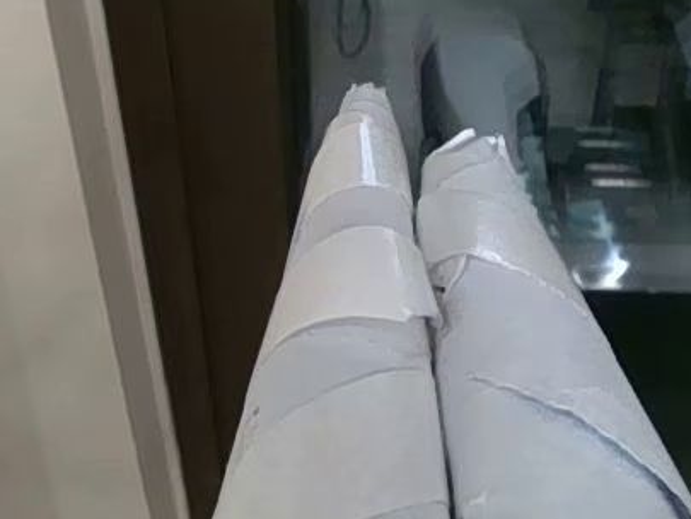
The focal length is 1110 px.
Query: Distance of the balcony door at pixel column 176, row 57 from the lens? A rough figure will do.
Result: 65 cm
Query: How far is the balcony door at pixel column 176, row 57 to the surface at column 649, row 364? A rough figure will do.
Result: 43 cm
Query: Where along the depth axis is the surface at column 101, row 299, counting from the camera? A rough figure will do.
Result: 65 cm
Query: Depth check: which is nearer the camera, the surface at column 287, row 173 or the surface at column 649, row 364?
Result: the surface at column 287, row 173
Query: Quick sanity check: the surface at column 74, row 422 more than 30 cm out from the camera? (yes/no)
Result: yes
Query: Length of the straight line joining the surface at column 101, row 299 and the surface at column 611, row 226? A rough figure will do.
Result: 34 cm
